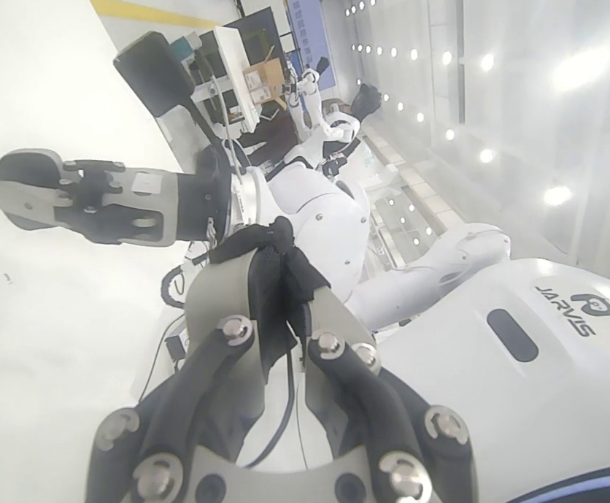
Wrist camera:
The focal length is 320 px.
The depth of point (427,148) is 611.5 cm.
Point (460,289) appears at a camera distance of 45.3 cm.
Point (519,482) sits 30.5 cm from the camera.
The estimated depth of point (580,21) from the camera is 344.6 cm.
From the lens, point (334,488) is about 6.1 cm away.
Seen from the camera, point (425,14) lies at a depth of 544.1 cm.
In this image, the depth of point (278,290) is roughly 12.1 cm.
